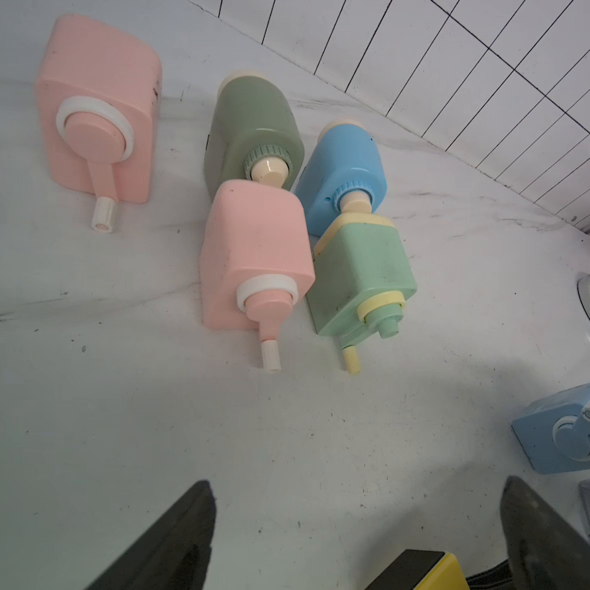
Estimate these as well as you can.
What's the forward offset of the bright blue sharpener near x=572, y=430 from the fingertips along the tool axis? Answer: Still 15.0 cm.
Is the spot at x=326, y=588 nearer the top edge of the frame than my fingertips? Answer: No.
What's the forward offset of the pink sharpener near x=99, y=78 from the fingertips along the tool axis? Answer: Still 14.9 cm.
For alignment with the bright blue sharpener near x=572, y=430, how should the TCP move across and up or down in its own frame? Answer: Move 19.6 cm to the right and 13.6 cm down.
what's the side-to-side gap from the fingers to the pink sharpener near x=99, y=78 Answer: 13.1 cm to the left, more or less.
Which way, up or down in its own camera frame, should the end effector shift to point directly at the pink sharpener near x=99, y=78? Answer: Up in the wrist-cam view.
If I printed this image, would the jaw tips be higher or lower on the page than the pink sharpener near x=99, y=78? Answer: In the image, the jaw tips appear lower than the pink sharpener near x=99, y=78.
